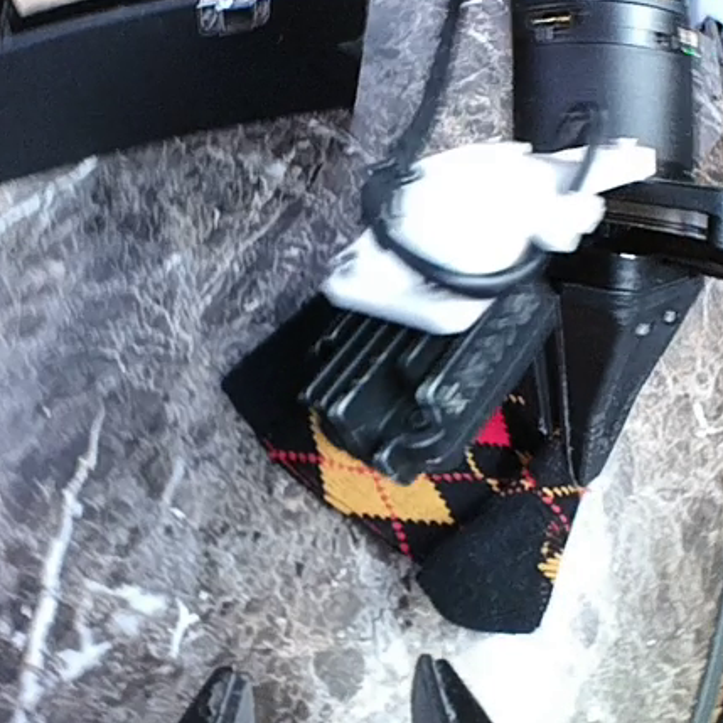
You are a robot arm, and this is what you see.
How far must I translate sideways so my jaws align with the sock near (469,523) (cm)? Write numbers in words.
four centimetres right
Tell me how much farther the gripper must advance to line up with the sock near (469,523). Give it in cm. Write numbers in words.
eight centimetres
